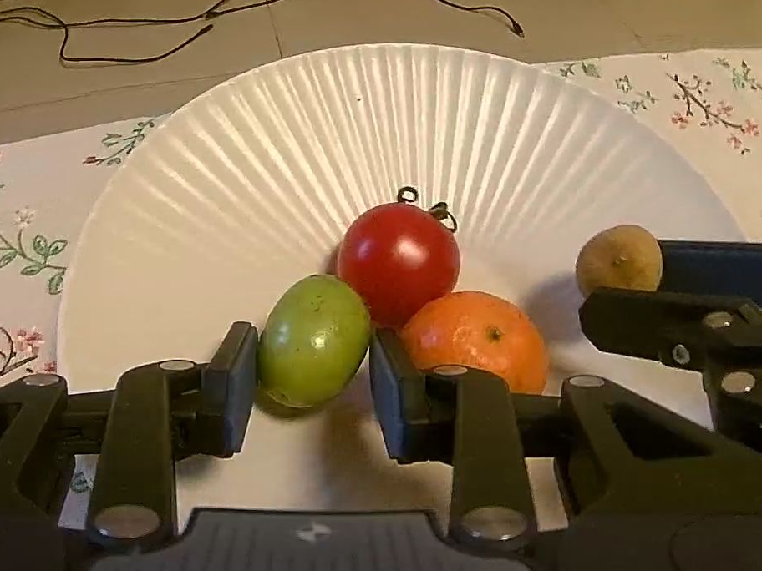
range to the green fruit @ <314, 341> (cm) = 14
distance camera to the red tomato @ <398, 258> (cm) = 17
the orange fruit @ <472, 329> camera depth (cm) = 15
